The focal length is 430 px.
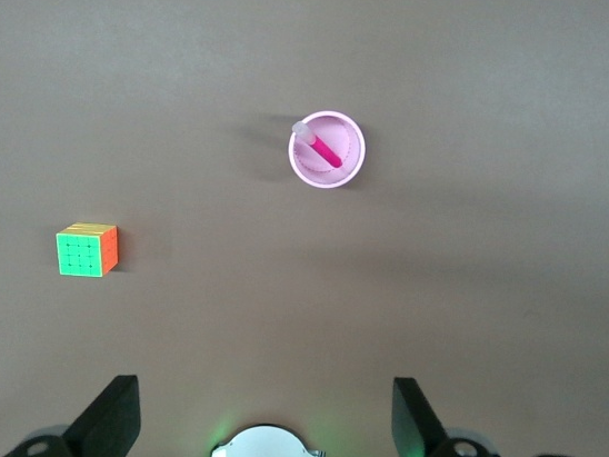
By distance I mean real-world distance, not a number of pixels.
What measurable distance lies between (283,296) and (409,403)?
537mm

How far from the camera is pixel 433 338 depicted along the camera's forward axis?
2.254ft

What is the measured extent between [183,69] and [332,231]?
30.1 centimetres

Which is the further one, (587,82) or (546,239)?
(546,239)

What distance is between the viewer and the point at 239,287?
0.654 m

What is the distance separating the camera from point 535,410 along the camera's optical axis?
2.392 ft

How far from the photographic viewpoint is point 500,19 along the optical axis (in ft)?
1.857

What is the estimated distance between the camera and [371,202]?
0.625 meters

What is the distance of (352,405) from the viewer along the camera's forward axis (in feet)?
2.352

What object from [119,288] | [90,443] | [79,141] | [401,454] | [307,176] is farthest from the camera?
[119,288]

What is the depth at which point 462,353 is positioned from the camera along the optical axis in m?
0.695

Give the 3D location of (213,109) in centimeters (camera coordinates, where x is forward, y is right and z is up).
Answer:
(58.5, -12.3, 16.1)

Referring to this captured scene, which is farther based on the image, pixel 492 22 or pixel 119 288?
pixel 119 288

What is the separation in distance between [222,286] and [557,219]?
0.507 metres

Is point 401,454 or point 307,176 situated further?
point 307,176

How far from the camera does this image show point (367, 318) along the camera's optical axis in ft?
2.210

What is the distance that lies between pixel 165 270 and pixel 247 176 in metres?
0.192

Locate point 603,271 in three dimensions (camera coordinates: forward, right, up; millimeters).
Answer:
(666, 459, -67)

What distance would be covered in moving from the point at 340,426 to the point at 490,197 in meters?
0.447

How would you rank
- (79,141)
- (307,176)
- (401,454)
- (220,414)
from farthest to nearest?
1. (220,414)
2. (79,141)
3. (307,176)
4. (401,454)

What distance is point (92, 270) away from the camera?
1.898 feet

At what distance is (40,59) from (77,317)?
1.232 feet

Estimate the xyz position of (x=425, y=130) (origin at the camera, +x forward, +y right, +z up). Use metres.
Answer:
(0.601, 0.165, 0.135)
